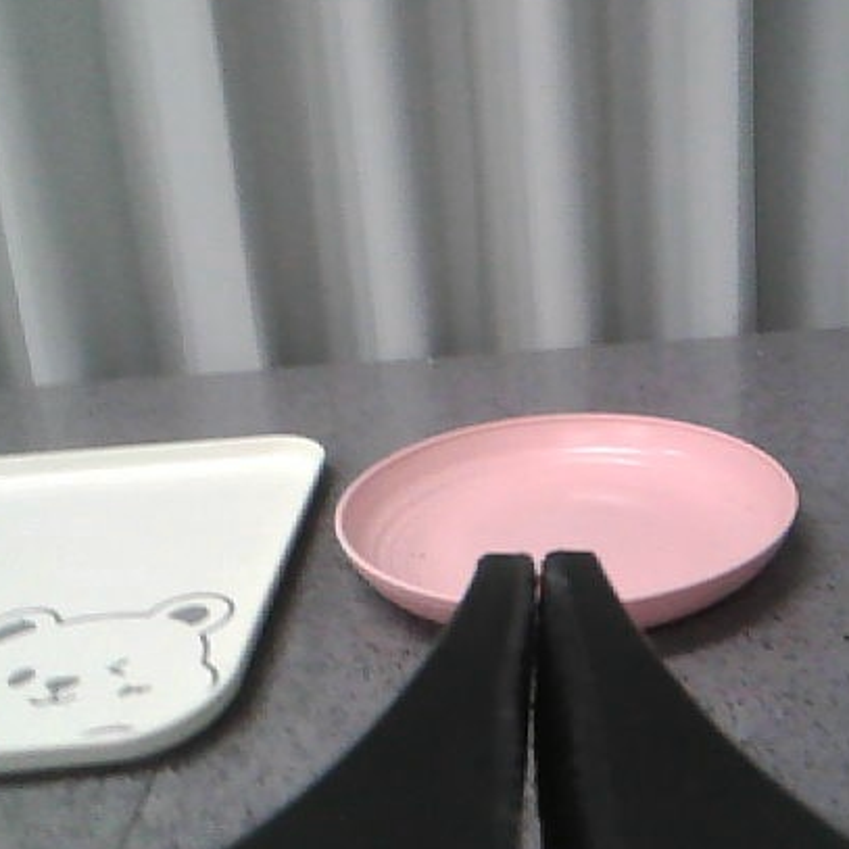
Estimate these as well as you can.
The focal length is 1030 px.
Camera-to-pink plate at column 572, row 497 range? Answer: 0.501 meters
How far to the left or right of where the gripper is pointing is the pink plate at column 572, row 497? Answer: right: 0.019 meters
